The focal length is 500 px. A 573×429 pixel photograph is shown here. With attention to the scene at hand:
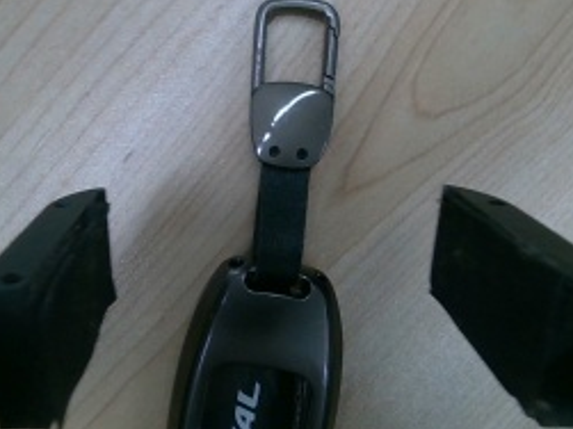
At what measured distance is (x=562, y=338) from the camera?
7.5cm

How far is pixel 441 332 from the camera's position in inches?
5.68

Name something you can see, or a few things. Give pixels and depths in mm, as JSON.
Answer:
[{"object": "key fob", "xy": [256, 363], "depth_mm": 122}]

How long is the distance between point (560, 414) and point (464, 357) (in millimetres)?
69

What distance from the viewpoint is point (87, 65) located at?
124 mm

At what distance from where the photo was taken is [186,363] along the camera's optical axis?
0.408 feet

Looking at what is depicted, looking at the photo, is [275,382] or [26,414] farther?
[275,382]

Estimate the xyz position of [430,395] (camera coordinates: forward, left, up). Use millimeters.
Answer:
(147, -39, -51)

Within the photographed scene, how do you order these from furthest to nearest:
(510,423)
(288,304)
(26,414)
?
1. (510,423)
2. (288,304)
3. (26,414)

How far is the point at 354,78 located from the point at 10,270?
98 mm

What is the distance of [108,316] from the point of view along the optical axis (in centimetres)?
13.4

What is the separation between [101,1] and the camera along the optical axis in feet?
0.40

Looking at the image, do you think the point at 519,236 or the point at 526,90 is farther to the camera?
the point at 526,90

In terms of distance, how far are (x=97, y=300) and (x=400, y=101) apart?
0.09m

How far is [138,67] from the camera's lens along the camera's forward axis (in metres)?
0.12

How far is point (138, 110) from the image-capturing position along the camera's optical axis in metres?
0.13

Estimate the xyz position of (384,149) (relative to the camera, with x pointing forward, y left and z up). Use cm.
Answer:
(13.5, -2.6, 1.7)

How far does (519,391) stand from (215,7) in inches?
4.18
